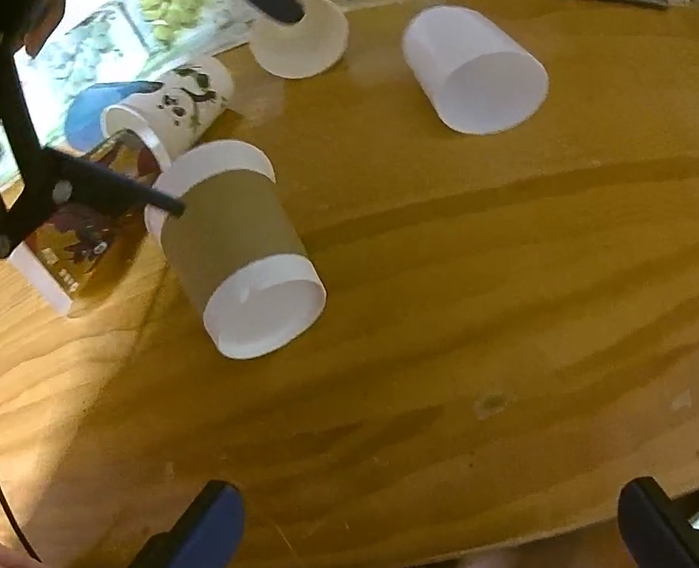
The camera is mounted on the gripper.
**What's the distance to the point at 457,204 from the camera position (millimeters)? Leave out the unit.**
228

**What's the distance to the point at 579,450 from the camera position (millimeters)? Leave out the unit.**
151

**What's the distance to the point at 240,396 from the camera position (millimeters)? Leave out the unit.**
205

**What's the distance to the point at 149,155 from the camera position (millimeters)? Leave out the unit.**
273

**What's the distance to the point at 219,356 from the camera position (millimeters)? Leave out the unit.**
219

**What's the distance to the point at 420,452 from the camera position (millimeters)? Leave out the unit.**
169

